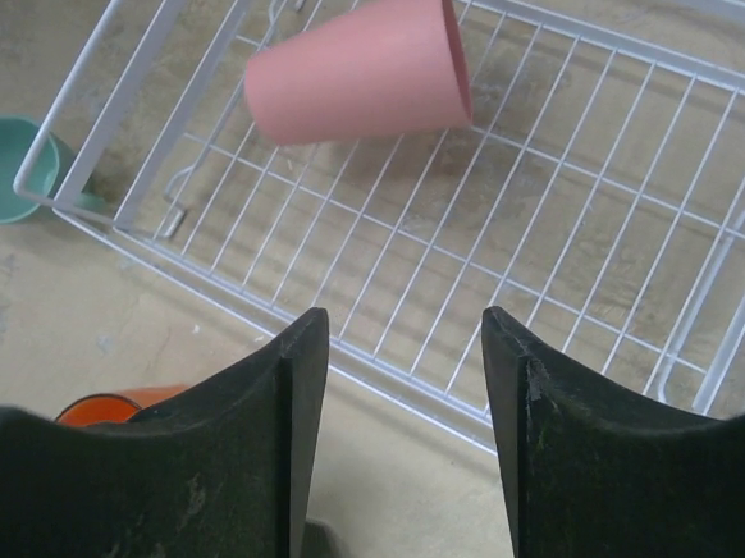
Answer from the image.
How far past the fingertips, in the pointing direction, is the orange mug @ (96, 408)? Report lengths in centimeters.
4.7cm.

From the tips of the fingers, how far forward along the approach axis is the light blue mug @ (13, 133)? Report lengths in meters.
Around 0.250m to go.

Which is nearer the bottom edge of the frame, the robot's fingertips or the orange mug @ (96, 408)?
The orange mug @ (96, 408) is nearer the bottom of the frame than the robot's fingertips.

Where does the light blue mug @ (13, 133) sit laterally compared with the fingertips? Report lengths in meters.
Probably 0.316m left.

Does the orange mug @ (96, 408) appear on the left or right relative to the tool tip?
The orange mug @ (96, 408)? left.

